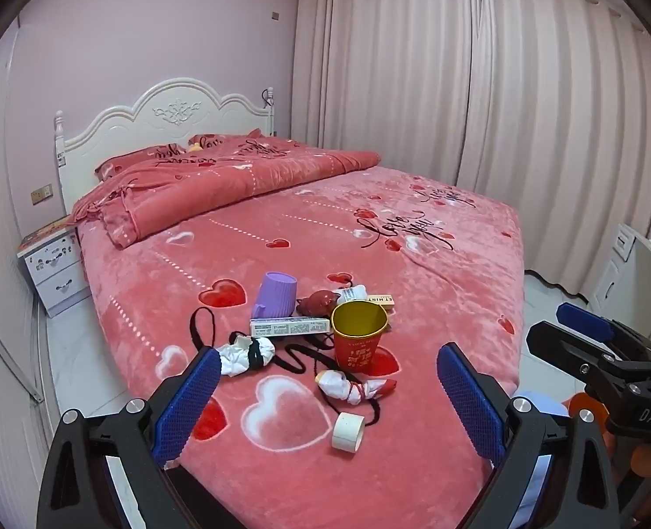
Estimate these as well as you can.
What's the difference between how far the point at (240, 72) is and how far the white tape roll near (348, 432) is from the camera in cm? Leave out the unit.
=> 155.9
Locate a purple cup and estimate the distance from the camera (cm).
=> (275, 295), 42.2 cm
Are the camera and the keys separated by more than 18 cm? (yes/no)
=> not found
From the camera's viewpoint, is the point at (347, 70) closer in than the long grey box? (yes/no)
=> no
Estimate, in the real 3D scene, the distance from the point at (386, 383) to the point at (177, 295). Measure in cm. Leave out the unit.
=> 40.4
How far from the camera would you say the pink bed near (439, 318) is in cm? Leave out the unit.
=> 43.6
